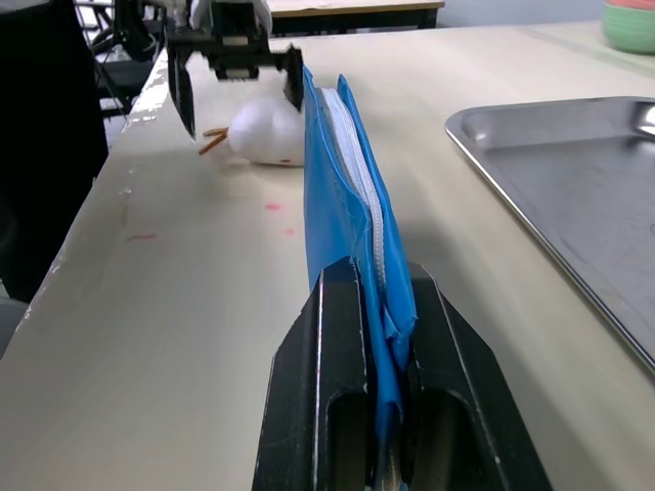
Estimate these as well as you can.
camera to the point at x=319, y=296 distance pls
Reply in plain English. Approximately 7.3 cm.
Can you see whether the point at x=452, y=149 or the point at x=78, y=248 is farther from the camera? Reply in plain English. The point at x=452, y=149 is the more distant one.
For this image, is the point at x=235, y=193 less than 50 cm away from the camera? yes
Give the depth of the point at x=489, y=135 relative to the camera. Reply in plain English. Its depth is about 30.8 cm.
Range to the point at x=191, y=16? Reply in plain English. It's 30.0 cm away.
